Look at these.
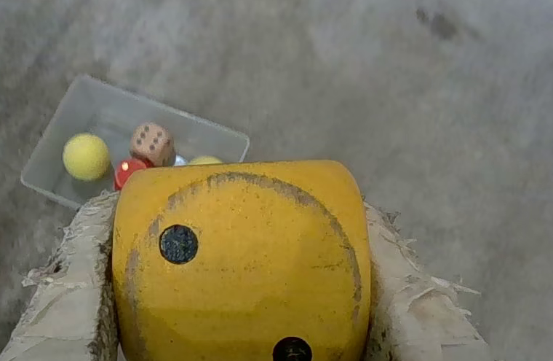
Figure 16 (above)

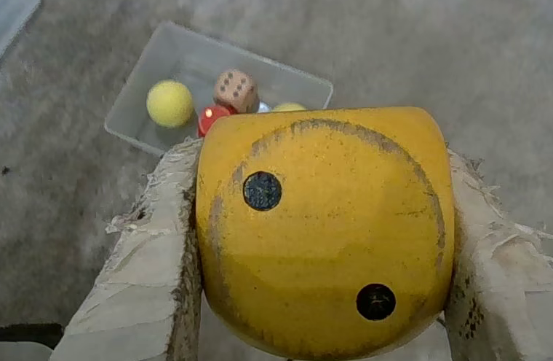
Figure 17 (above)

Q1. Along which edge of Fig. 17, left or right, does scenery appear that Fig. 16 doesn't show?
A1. left

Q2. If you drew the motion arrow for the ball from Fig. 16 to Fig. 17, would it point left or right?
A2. right

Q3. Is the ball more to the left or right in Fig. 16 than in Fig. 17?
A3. left

